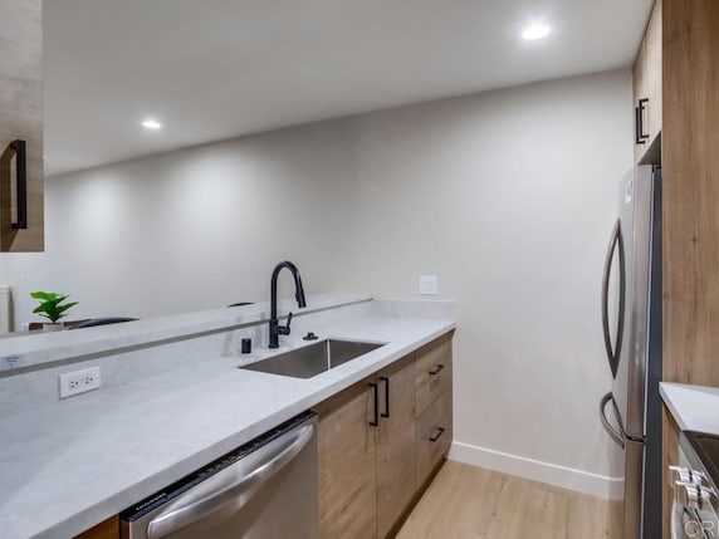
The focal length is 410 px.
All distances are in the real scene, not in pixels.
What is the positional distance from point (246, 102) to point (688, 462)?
2853 millimetres

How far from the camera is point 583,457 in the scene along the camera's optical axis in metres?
2.34

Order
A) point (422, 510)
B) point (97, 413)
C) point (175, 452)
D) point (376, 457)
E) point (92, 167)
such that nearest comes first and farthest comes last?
point (175, 452), point (97, 413), point (376, 457), point (422, 510), point (92, 167)

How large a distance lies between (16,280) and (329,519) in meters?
6.00

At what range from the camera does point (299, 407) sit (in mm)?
1222

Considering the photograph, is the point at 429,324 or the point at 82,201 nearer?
the point at 429,324

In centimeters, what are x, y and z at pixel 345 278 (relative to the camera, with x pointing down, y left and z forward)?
(7, 11, 311)

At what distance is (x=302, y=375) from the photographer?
2.06 m

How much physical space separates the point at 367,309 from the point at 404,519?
1.29 metres

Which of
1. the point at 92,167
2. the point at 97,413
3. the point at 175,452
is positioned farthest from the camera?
the point at 92,167

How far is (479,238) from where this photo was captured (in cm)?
260

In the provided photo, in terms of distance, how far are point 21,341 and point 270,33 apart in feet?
5.24

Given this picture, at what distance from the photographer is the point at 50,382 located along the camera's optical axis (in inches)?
46.2

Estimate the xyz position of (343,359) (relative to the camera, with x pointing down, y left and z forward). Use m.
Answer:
(0.49, 0.08, 2.20)

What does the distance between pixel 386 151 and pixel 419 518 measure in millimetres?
2260

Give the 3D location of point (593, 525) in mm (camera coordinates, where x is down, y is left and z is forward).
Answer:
(1279, -1169, 2039)

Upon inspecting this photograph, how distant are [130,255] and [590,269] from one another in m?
4.25

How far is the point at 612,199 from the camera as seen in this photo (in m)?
2.25

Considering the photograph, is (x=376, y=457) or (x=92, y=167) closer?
(x=376, y=457)

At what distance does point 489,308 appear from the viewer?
2585 millimetres

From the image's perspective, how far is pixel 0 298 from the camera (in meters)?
5.34

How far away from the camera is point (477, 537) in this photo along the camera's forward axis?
6.45 feet

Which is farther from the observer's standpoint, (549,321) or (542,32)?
(549,321)
